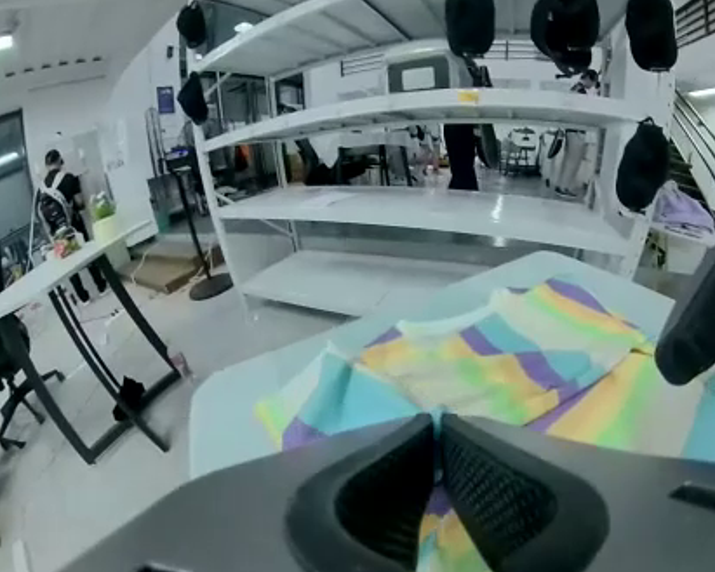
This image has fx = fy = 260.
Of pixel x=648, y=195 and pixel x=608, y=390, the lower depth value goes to pixel x=608, y=390.
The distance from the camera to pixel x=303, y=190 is 1.603 m.
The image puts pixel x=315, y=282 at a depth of 1.565 m.
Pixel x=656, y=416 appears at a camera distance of 0.113 m.
